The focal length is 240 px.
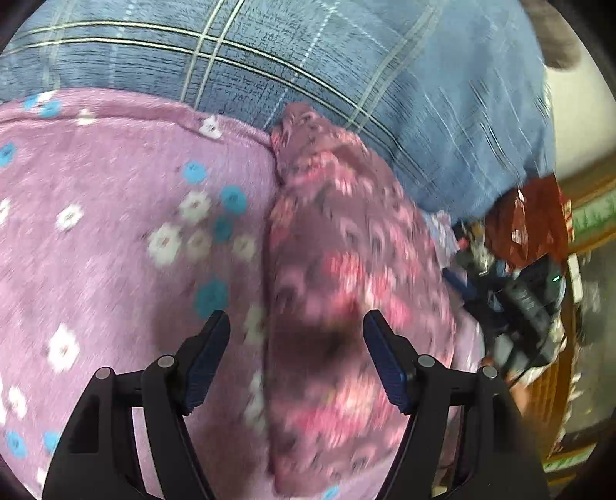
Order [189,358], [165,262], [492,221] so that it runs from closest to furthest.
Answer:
1. [189,358]
2. [165,262]
3. [492,221]

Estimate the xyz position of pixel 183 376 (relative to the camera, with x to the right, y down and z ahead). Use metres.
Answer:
(-0.042, 0.043, 0.068)

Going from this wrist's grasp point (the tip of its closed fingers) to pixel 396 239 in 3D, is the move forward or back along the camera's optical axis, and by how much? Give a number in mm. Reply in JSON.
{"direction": "forward", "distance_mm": 49}

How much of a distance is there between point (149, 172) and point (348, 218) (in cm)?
14.6

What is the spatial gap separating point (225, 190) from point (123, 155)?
89 millimetres

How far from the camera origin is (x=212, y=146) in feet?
0.548

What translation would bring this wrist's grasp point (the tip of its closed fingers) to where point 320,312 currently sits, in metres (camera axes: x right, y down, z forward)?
(0.011, -0.003, 0.000)

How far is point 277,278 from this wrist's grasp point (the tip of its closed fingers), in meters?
0.030

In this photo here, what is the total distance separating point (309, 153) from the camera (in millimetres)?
165

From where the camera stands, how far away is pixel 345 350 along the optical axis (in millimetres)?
126

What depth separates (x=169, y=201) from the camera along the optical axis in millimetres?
146

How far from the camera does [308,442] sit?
0.111 m

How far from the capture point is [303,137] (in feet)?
0.554

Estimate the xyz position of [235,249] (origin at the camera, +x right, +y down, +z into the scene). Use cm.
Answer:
(-4.8, -0.5, 16.7)

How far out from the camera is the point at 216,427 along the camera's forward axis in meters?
0.118

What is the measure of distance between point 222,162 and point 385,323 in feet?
0.539

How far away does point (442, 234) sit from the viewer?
1.213ft

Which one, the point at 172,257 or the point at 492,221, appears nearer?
the point at 172,257

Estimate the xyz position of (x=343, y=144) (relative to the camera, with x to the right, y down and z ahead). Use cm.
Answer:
(3.2, -8.7, 17.0)

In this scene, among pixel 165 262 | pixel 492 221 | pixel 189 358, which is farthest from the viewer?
pixel 492 221

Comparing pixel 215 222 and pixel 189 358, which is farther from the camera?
pixel 215 222

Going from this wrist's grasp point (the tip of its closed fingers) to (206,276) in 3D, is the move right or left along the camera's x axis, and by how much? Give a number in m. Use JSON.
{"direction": "left", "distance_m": 0.064}

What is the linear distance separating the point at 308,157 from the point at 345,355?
0.448 feet

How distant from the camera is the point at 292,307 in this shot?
0.442 ft

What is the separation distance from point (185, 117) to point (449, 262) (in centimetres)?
42.3

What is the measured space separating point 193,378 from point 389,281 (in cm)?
13.7
